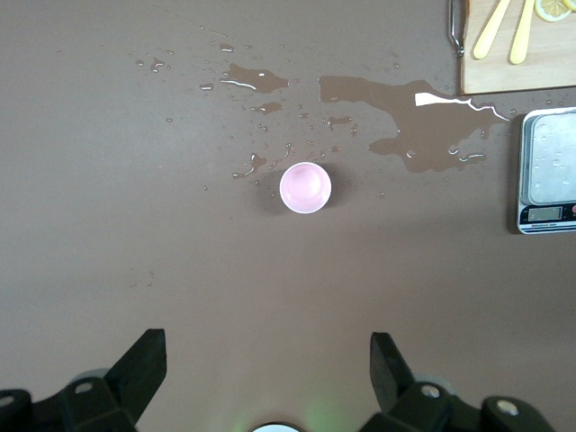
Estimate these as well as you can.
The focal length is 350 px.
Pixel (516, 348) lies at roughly 65.7 cm from the camera.
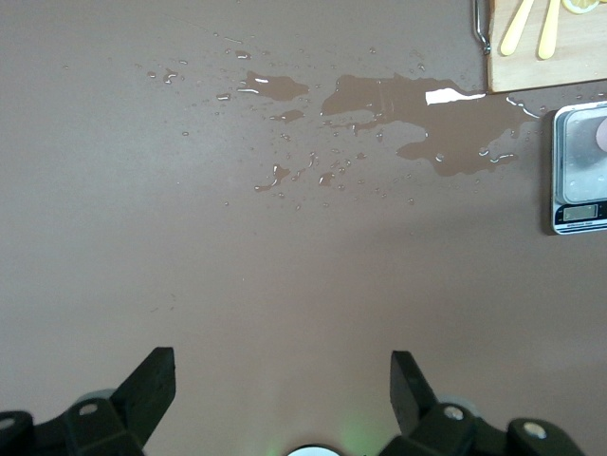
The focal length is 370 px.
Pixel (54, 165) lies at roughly 59.6 cm from the camera.
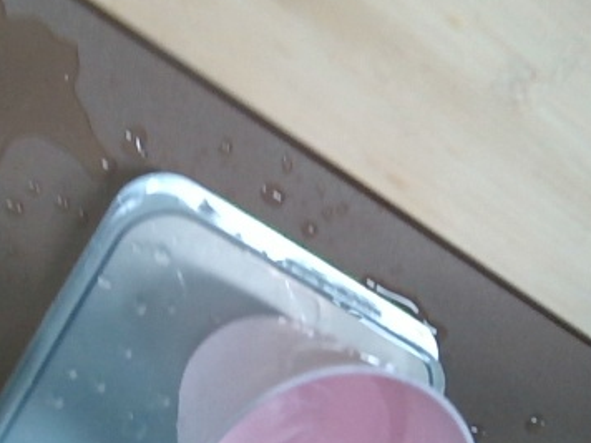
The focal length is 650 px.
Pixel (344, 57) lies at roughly 24.3 cm from the camera.
